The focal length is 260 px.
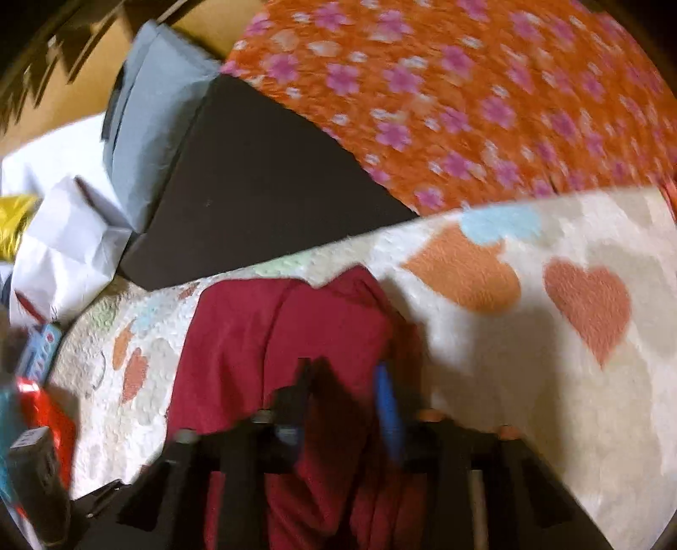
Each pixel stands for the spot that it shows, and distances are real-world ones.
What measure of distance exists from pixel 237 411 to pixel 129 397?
0.30 meters

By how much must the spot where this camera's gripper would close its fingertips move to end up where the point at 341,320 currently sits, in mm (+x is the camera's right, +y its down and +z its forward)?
(0, -24, 12)

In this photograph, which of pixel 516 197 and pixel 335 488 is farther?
pixel 516 197

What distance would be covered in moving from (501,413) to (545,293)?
0.10 m

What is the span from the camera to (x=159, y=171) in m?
0.28

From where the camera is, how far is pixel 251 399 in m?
0.14

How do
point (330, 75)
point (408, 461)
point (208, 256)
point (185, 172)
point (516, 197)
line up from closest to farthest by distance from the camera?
point (408, 461) → point (330, 75) → point (516, 197) → point (185, 172) → point (208, 256)

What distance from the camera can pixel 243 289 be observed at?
194mm

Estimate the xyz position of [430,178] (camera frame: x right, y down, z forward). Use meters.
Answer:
(0.097, -0.128, 0.247)

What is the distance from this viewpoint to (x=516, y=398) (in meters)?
0.13

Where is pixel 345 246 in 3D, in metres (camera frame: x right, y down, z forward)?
(0.006, -0.058, 0.292)

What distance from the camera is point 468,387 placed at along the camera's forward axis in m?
0.15

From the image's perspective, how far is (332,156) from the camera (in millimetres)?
242

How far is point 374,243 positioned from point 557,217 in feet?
0.69

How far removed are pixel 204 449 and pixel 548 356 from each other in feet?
0.65

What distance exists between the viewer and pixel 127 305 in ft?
1.52

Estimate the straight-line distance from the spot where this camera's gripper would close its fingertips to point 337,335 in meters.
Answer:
0.02

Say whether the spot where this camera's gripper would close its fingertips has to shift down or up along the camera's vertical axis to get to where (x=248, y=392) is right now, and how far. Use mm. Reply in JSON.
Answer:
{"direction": "down", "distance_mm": 21}

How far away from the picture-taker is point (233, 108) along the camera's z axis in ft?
0.67

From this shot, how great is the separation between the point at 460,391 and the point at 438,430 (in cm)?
9.2

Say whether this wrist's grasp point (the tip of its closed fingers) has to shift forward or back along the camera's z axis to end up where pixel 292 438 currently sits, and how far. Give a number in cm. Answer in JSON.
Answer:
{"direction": "back", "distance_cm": 5.7}

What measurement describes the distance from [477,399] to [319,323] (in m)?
0.11

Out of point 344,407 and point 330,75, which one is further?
point 330,75

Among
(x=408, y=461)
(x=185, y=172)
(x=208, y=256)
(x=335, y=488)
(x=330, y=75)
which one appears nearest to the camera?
(x=408, y=461)

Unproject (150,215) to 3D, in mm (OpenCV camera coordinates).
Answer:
(-331, -142, 350)

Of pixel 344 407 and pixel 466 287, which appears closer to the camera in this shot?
pixel 344 407

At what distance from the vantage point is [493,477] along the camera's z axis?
56 millimetres
